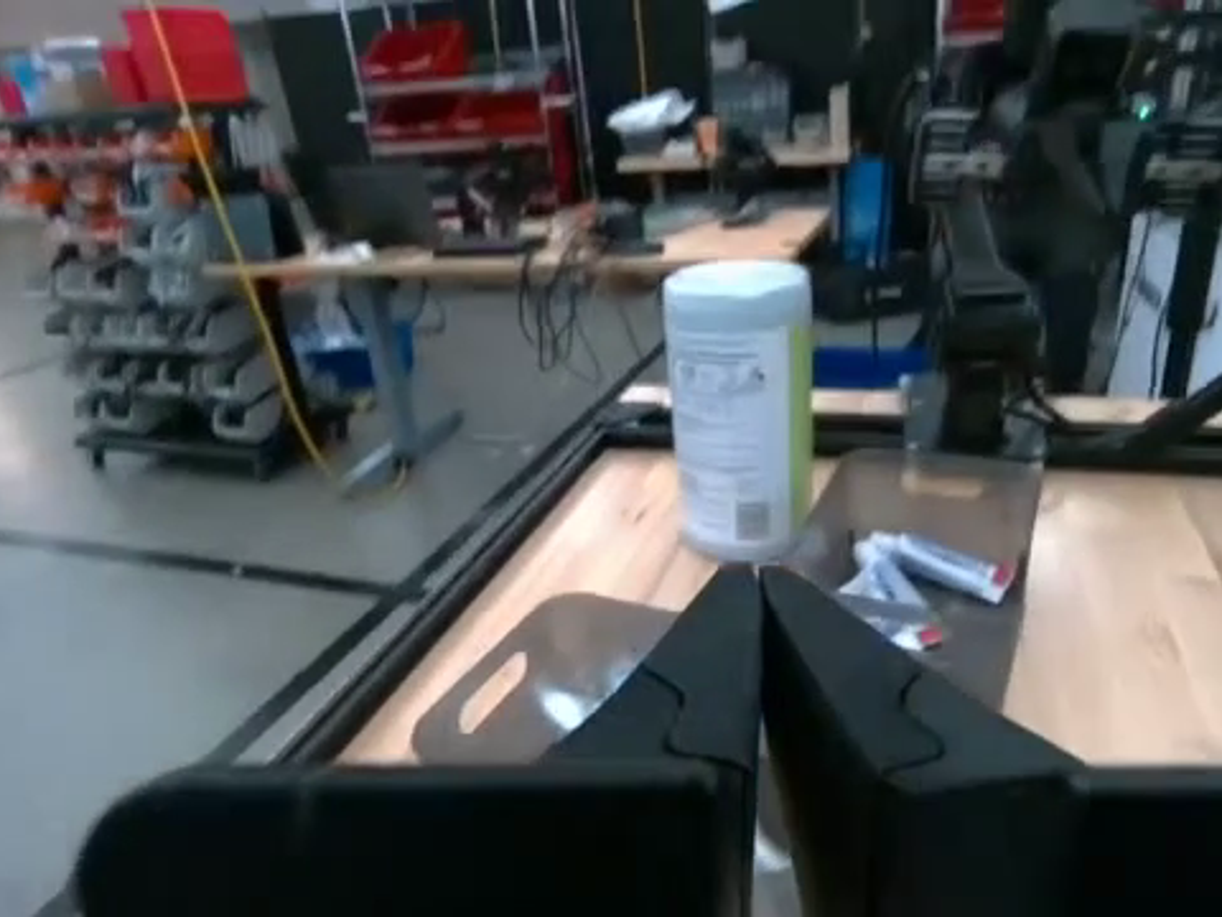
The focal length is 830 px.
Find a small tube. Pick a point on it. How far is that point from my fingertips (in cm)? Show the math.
Where the fingertips would meet: at (760, 611), depth ≈ 11.0 cm
Small tube: at (978, 576), depth ≈ 57.1 cm
Ahead = object depth − fingertip depth = 57.1 − 11.0 = 46.1 cm
Right of the fingertips ≈ 19.4 cm
Down from the fingertips ≈ 5.7 cm
Distance = √(ahead² + right² + down²) = √(46.1² + 19.4² + 5.7²) = 50.3 cm
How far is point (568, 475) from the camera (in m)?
0.777
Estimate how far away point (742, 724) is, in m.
0.066
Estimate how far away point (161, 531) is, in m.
2.729
